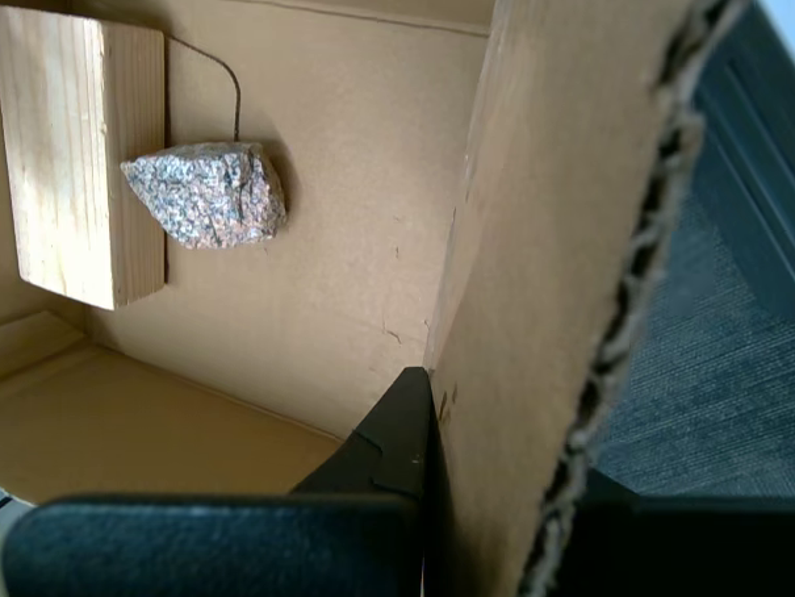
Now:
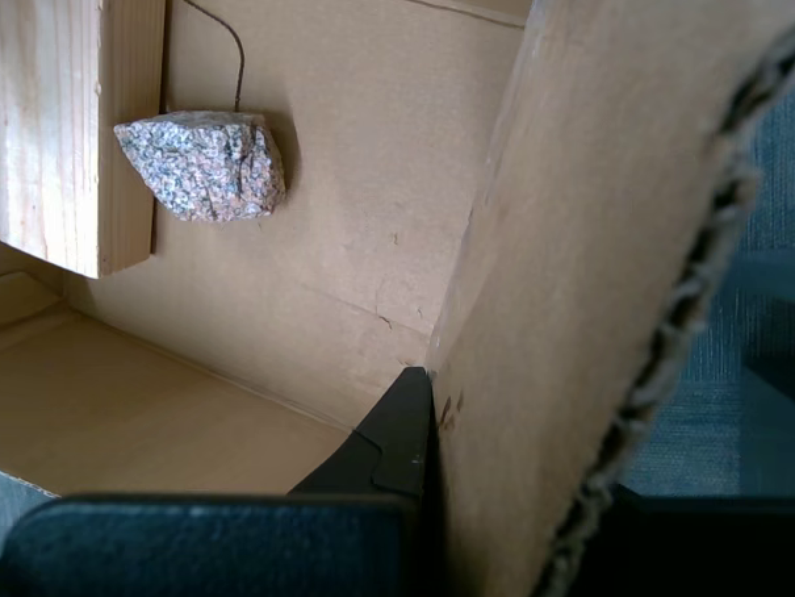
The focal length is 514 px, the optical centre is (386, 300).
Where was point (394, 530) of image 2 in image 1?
on the gripper
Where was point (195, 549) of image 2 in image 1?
on the gripper
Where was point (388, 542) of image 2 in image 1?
on the gripper
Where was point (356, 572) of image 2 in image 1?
on the gripper
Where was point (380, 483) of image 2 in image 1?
on the gripper
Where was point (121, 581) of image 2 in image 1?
on the gripper
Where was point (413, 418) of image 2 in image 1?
on the gripper
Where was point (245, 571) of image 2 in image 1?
on the gripper
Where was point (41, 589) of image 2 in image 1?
on the gripper
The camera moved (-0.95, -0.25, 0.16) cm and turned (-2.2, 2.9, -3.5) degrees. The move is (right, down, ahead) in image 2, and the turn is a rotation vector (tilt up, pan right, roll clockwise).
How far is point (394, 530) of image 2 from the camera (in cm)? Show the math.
Match in image 1: it moves with the camera, so can't triangulate
Estimated depth ~ 3.5 cm
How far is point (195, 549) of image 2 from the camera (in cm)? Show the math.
Match in image 1: it moves with the camera, so can't triangulate
Estimated depth ~ 3.5 cm
